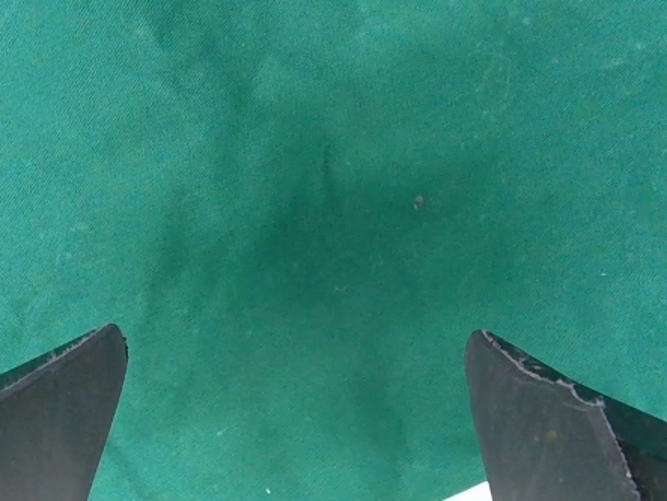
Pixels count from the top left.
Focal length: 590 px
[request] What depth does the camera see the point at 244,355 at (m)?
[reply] I'd say 0.21 m.
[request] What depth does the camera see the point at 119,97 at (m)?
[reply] I'd say 0.18 m.
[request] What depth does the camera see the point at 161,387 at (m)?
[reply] I'd say 0.21 m.
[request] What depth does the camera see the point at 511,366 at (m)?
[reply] I'd say 0.12 m.
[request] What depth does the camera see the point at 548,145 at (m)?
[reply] I'd say 0.19 m.
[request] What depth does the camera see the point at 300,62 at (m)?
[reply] I'd say 0.19 m.
